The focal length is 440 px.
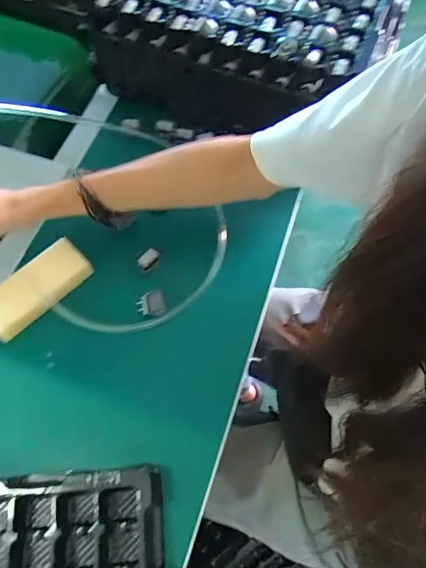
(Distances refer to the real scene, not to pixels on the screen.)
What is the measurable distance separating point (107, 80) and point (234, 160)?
28.9 cm

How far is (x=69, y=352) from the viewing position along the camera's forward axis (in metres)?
0.475

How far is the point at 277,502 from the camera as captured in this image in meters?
0.554

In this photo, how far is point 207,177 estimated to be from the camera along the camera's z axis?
432 mm

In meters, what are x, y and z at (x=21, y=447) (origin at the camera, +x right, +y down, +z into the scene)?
(-0.192, 0.163, 0.447)

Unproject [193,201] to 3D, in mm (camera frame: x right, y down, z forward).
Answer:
(-21, -87, 455)

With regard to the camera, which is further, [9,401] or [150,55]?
[150,55]

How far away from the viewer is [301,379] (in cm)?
56.9

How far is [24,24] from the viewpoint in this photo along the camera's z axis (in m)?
0.675

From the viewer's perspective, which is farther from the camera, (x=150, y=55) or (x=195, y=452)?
(x=150, y=55)

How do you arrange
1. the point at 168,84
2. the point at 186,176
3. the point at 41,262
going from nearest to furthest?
1. the point at 186,176
2. the point at 41,262
3. the point at 168,84

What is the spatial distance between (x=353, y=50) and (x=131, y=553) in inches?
20.97

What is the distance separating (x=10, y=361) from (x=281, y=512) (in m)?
0.363

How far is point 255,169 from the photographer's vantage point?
0.428 metres

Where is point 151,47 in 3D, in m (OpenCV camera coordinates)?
(-0.074, -0.283, 0.506)

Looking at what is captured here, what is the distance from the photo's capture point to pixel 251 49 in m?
0.467

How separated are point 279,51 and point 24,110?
1.017ft

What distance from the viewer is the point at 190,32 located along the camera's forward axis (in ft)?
1.545

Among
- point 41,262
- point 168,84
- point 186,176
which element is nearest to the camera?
point 186,176

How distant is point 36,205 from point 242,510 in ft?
1.427

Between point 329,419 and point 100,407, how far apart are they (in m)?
0.262

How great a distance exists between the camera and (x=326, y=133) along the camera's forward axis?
34.5 centimetres
